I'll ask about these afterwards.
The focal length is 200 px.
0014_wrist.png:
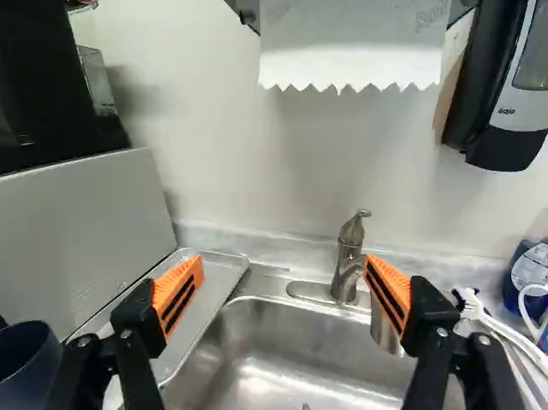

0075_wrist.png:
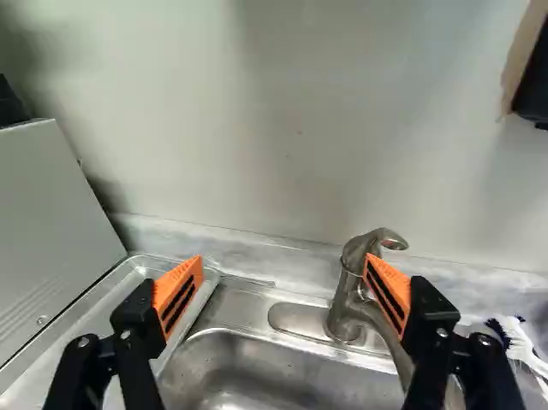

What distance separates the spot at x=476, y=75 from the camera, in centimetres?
22.0

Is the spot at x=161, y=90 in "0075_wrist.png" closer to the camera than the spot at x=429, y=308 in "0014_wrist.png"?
Nope

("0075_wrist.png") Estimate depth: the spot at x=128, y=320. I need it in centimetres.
10.3

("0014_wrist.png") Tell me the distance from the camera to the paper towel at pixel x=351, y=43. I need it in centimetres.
21.9

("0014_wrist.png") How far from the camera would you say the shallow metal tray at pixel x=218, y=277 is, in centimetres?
53.2

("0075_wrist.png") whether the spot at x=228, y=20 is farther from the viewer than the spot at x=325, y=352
Nope

